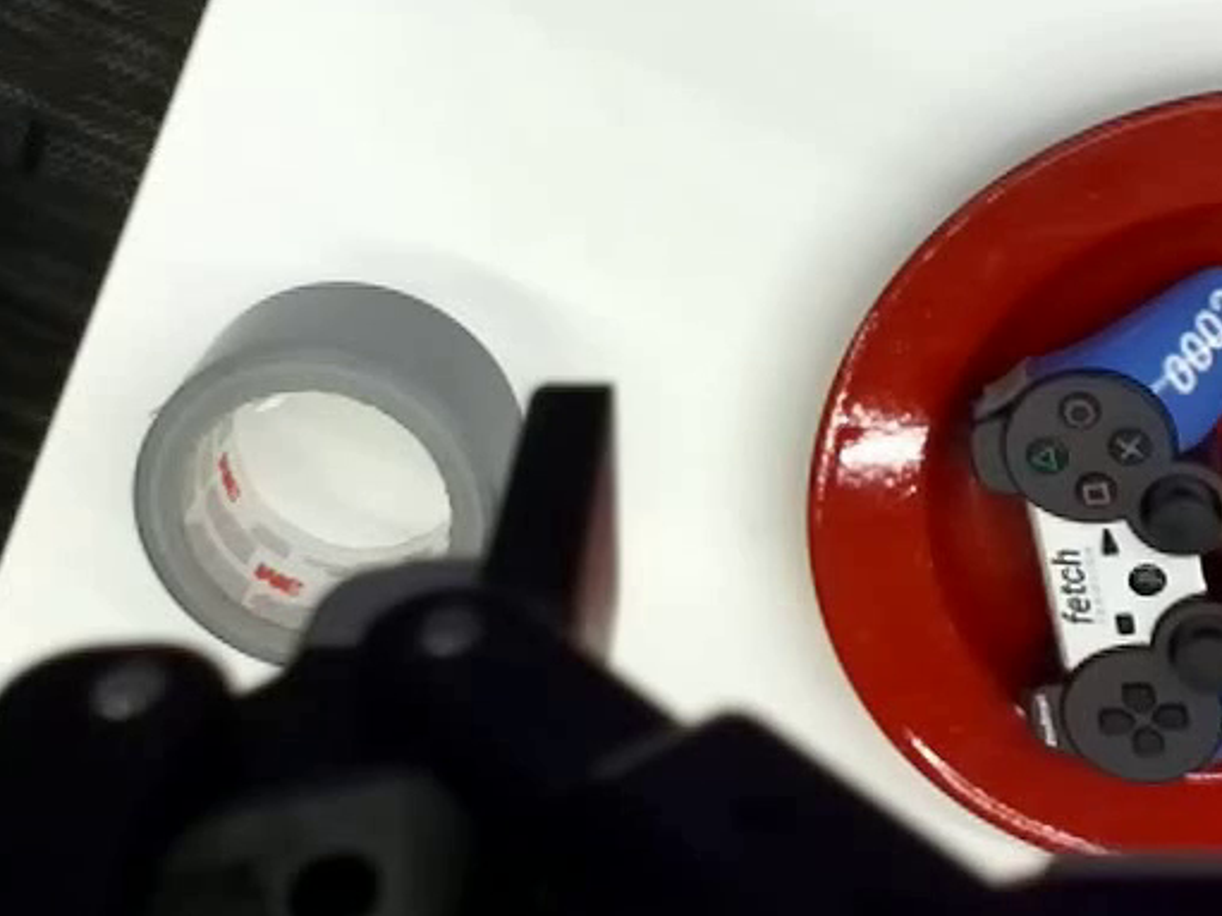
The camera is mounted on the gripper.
From this photo, how wide is the grey tape roll? Reply in plain English.
=> Roughly 10.9 cm.
how far away is the game controller at (x=1091, y=424) from the camera in this shot
Reply in plain English.
=> 48.3 cm from the camera.
